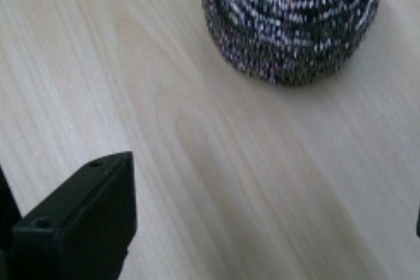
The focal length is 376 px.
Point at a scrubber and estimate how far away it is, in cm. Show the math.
Position in the image: (291, 4)
Edges: (203, 12), (375, 12)
Span in the image = 375 - 203 = 172 px
Real span ≈ 5.6 cm
Depth = focal length · real span / span in the image = 376 · 5.6 / 172 = 12.2 cm
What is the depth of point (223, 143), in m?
0.143
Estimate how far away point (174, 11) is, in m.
0.157
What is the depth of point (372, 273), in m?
0.131
